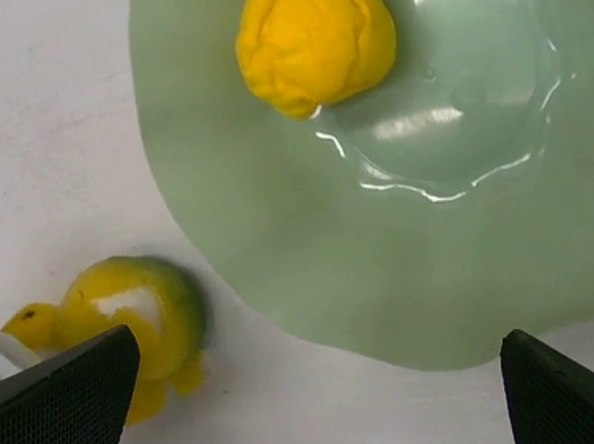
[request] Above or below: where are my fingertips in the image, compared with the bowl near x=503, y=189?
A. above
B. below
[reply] B
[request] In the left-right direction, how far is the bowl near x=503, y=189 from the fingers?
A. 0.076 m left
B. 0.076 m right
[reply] B
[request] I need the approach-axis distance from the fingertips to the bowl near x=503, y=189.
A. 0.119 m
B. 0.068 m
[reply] A
